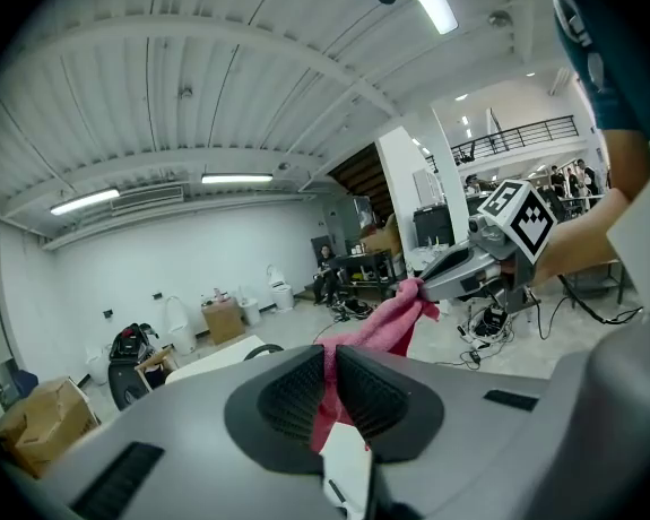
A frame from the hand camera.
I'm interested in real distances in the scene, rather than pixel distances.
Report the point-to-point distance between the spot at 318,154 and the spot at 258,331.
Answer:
3.65 meters
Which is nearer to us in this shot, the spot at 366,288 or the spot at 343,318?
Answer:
The spot at 343,318
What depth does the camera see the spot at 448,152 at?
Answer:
1.71 meters
